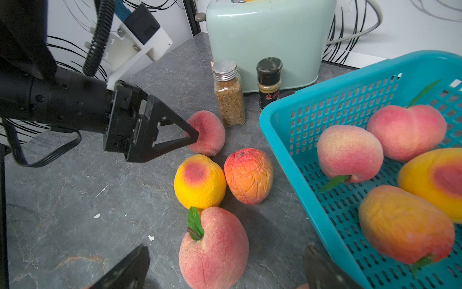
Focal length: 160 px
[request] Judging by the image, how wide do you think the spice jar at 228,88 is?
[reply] around 4.8 cm
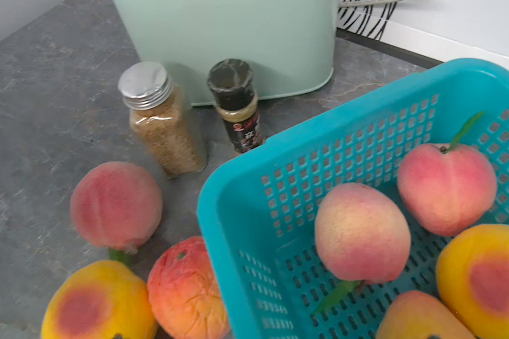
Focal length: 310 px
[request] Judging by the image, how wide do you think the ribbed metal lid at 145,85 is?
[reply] around 4.0 cm
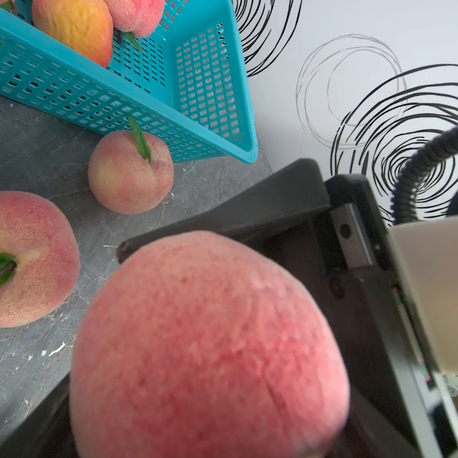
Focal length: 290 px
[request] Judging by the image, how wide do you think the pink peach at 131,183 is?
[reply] around 7.6 cm
